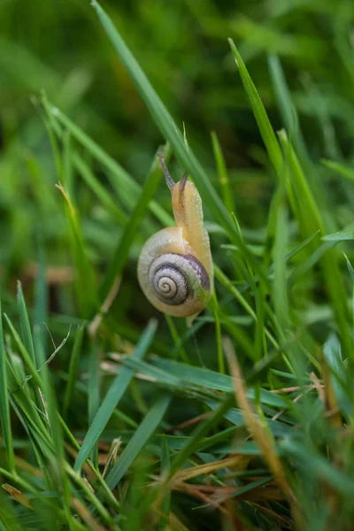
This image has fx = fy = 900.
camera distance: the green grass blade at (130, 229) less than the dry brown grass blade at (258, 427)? Nope
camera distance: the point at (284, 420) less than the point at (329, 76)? Yep
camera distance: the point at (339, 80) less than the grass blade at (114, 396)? Nope
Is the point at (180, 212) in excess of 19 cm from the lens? Nope
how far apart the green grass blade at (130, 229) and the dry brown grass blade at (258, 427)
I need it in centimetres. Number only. 4.6
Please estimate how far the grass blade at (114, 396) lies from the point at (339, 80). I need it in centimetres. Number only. 9.5
